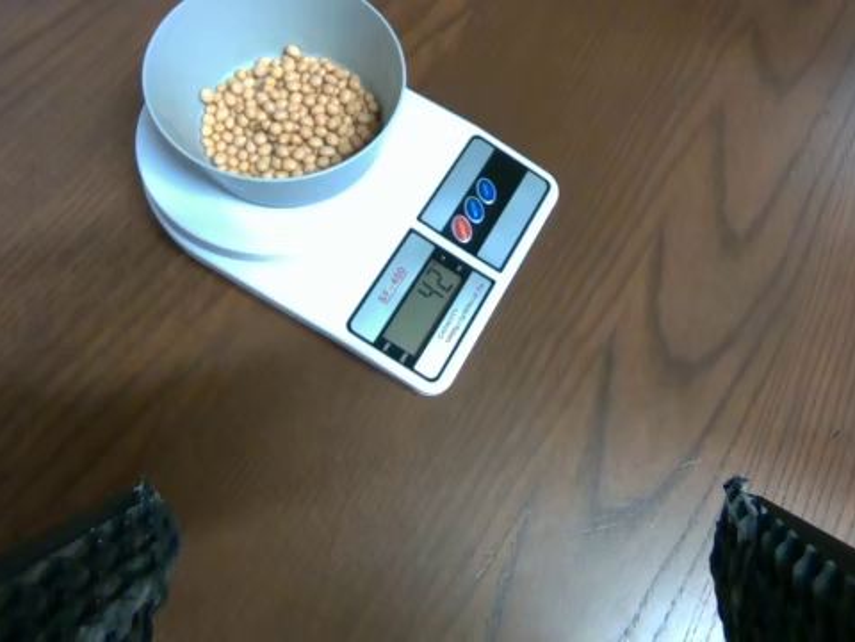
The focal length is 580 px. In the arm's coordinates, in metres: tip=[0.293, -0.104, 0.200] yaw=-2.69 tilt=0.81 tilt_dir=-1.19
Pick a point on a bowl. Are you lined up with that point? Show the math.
Bowl: at (218, 34)
Spot straight below the gripper: (412, 532)
Offset right in the picture ≈ -0.110 m
Offset up in the picture ≈ 0.238 m
Picture right, in the arm's axes = (cos(yaw), sin(yaw)) = (cos(-2.69), sin(-2.69)) = (-0.900, -0.436)
Picture up, in the arm's axes = (-sin(yaw), cos(yaw)) = (0.436, -0.900)
Move = offset right × picture right + offset up × picture up = -0.110 × (-0.900, -0.436) + 0.238 × (0.436, -0.900) = (0.203, -0.166) m
Goal = tip + move = (0.293, -0.104) + (0.203, -0.166) = (0.496, -0.270) m
Length of the move = √(0.203² + (-0.166)²) = 0.262 m
Lined up (within 0.02 m)? 0.262 ≥ 0.02, so no
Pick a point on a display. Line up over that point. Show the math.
Display: at (435, 288)
Spot straight below the gripper: (412, 532)
Offset right in the picture ≈ 0.008 m
Offset up in the picture ≈ 0.124 m
Picture right, in the arm's axes = (cos(yaw), sin(yaw)) = (cos(-2.69), sin(-2.69)) = (-0.900, -0.436)
Picture up, in the arm's axes = (-sin(yaw), cos(yaw)) = (0.436, -0.900)
Move = offset right × picture right + offset up × picture up = 0.008 × (-0.900, -0.436) + 0.124 × (0.436, -0.900) = (0.047, -0.115) m
Goal = tip + move = (0.293, -0.104) + (0.047, -0.115) = (0.340, -0.219) m
Length of the move = √(0.047² + (-0.115)²) = 0.124 m
Lined up before the move (within 0.02 m)? 0.124 ≥ 0.02, so no
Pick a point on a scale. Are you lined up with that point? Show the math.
Scale: at (387, 261)
Spot straight below the gripper: (412, 532)
Offset right in the picture ≈ -0.018 m
Offset up in the picture ≈ 0.137 m
Picture right, in the arm's axes = (cos(yaw), sin(yaw)) = (cos(-2.69), sin(-2.69)) = (-0.900, -0.436)
Picture up, in the arm's axes = (-sin(yaw), cos(yaw)) = (0.436, -0.900)
Move = offset right × picture right + offset up × picture up = -0.018 × (-0.900, -0.436) + 0.137 × (0.436, -0.900) = (0.076, -0.115) m
Goal = tip + move = (0.293, -0.104) + (0.076, -0.115) = (0.369, -0.219) m
Length of the move = √(0.076² + (-0.115)²) = 0.138 m
Lined up (within 0.02 m)? 0.138 ≥ 0.02, so no
